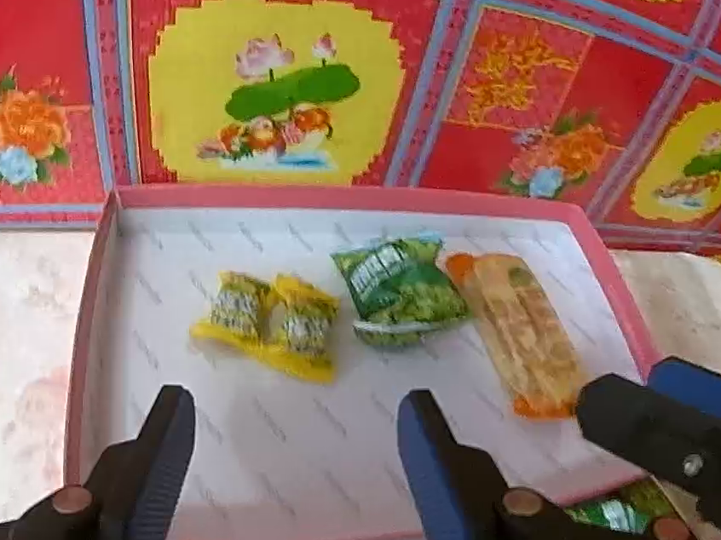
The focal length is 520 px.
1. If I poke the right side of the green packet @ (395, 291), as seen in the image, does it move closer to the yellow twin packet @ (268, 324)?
yes
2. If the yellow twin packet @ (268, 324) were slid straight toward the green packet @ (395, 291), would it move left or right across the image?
right
